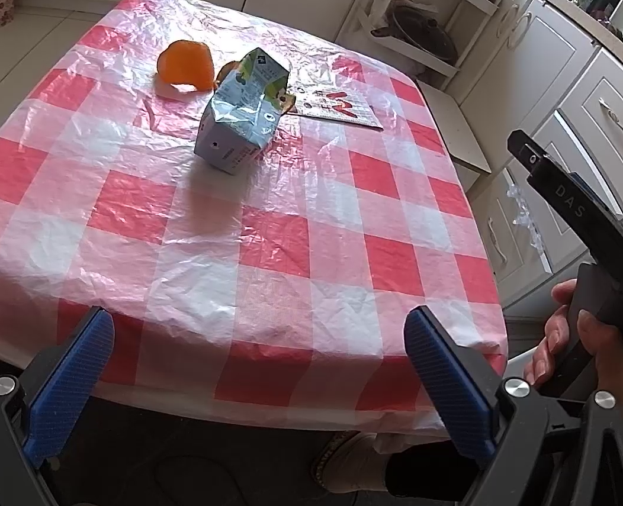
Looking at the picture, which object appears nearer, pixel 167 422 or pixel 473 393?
pixel 473 393

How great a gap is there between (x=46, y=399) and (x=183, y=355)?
0.516 feet

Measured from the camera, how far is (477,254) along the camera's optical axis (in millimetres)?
376

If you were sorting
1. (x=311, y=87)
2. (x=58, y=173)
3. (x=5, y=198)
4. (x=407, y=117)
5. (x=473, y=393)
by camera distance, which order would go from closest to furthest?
1. (x=473, y=393)
2. (x=5, y=198)
3. (x=58, y=173)
4. (x=311, y=87)
5. (x=407, y=117)

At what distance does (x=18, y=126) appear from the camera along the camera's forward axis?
0.216 m

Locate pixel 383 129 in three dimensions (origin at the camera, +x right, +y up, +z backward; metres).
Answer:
(0.096, 0.155, -0.444)

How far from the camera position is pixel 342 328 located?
10.20 inches

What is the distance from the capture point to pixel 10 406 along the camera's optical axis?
0.053 meters

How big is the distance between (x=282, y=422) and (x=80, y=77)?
363 millimetres

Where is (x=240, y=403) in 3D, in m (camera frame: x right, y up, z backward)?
(-0.048, -0.110, -0.244)

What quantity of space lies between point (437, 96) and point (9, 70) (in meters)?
1.368

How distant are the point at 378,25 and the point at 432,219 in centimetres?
90.4

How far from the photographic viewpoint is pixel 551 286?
75.9 centimetres

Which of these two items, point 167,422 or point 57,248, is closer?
point 57,248

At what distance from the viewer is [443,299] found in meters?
0.319

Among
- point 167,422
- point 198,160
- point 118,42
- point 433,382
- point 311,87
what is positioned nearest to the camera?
point 433,382

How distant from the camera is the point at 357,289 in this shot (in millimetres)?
286

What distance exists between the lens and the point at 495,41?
91.4cm

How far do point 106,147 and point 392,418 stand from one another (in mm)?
325

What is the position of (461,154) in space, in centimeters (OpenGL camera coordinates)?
(40.9, 25.0, -89.4)

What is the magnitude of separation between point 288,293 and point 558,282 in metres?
0.805

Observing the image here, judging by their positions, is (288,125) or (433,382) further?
(288,125)

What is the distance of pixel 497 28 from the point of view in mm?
897
